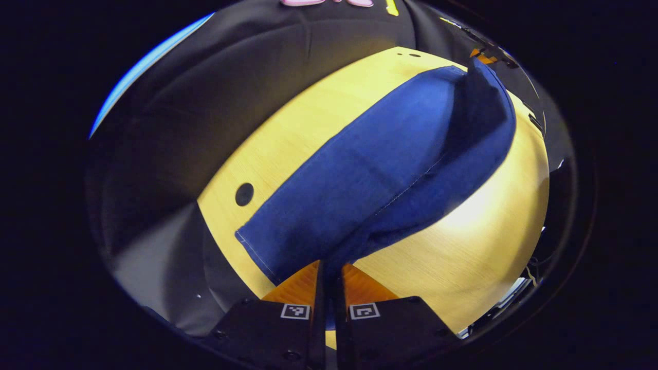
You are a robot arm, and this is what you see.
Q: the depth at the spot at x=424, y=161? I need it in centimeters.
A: 21.3 centimeters
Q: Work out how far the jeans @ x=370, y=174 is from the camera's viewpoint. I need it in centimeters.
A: 23.6 centimeters
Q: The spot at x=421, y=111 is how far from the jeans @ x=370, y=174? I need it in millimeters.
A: 164 millimeters
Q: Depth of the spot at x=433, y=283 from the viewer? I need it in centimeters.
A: 17.4 centimeters
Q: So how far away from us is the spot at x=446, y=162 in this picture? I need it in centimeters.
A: 19.6 centimeters
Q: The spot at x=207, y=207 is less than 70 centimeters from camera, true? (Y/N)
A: Y
